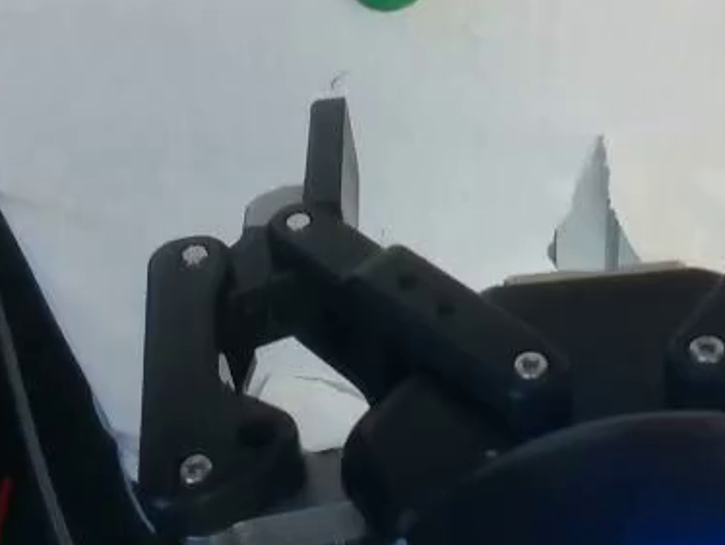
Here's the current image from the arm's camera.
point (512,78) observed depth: 65.0 centimetres
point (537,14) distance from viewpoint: 61.8 centimetres
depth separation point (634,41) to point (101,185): 10.4 centimetres
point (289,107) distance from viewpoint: 67.6 centimetres
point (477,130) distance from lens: 68.1 centimetres
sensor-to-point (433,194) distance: 72.2 centimetres
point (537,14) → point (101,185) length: 28.9 centimetres
